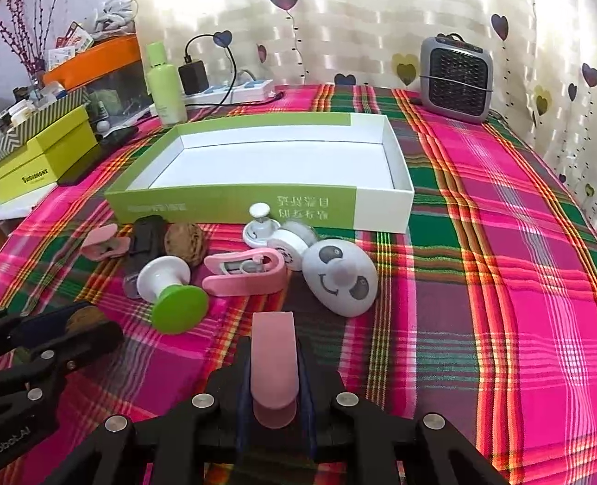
Give me the range from the camera to the pink clip seen at <273, 362>. (in inches)
Around 3.9 inches
Is the spot at pixel <196, 254> or the spot at pixel <135, 348> the nearer one?
The spot at pixel <135, 348>
Is the spot at pixel <91, 333> more remote from the camera than the spot at pixel <198, 77>? Return a boolean.
False
What distance is the spot at pixel <102, 219> from the camera at in inches?
Around 9.4 inches
